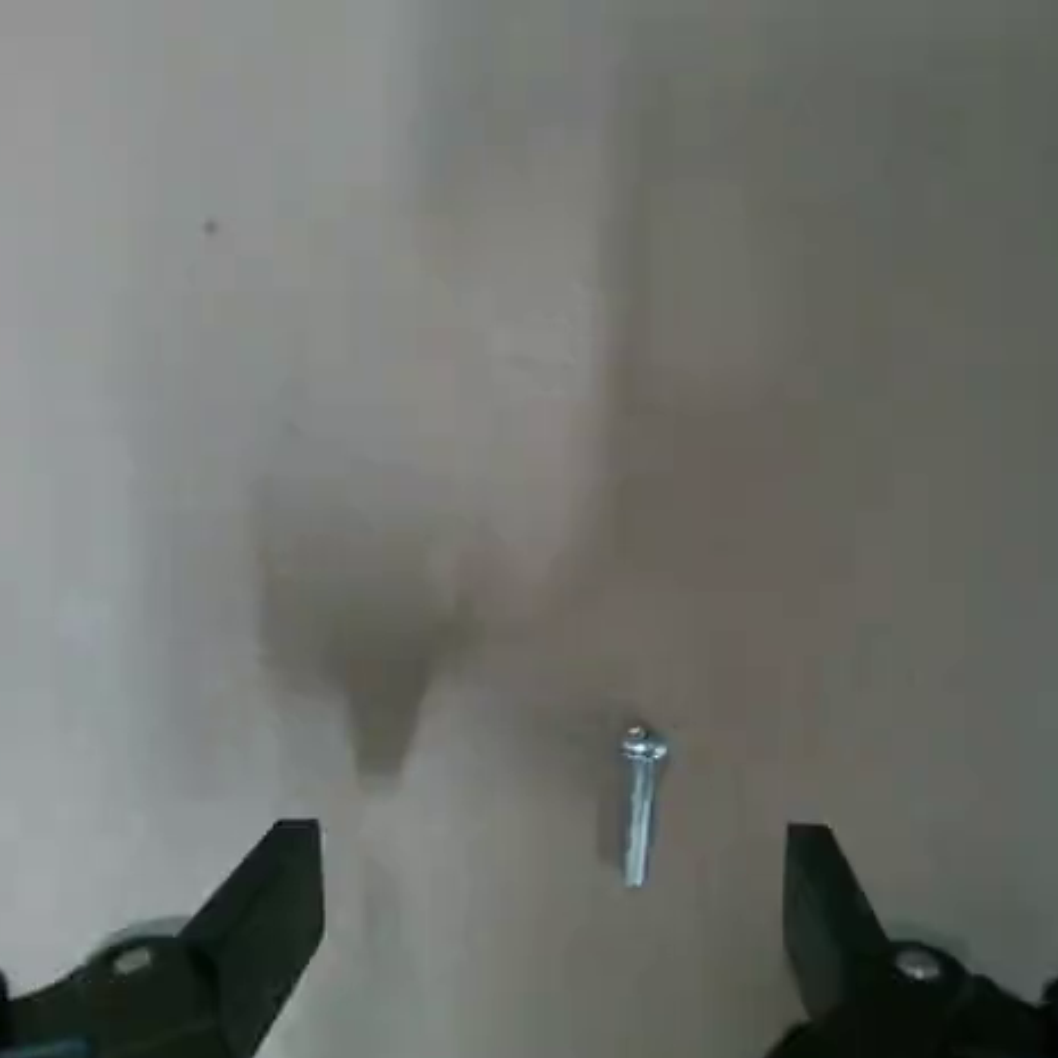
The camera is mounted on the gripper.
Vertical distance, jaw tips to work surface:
1.7 cm.
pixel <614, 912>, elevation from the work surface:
0.0 cm.
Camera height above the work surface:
15.6 cm.
